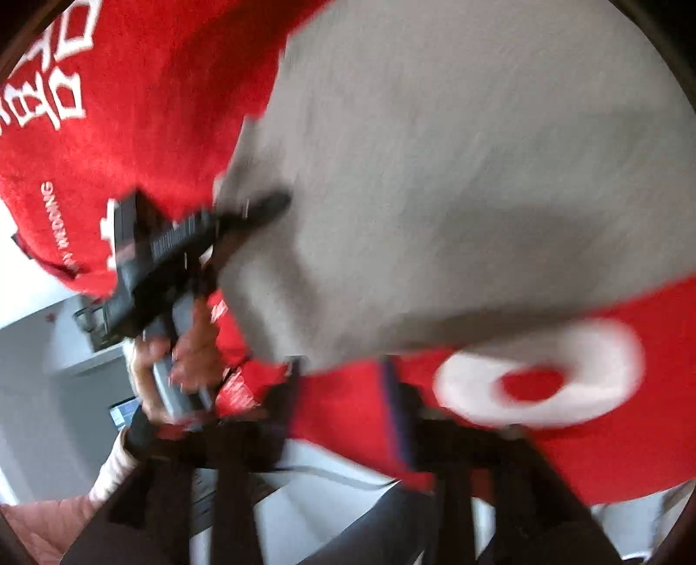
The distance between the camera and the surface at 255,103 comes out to 8.2 inches.
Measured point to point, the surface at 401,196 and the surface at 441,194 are 0.9 inches apart.
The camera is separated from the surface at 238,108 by 8.3 inches.
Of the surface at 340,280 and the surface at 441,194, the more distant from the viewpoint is the surface at 340,280.
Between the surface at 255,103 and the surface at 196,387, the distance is 10.1 inches.
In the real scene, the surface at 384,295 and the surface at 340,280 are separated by 1.2 inches, point to point.
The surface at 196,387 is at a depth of 5.7 inches.
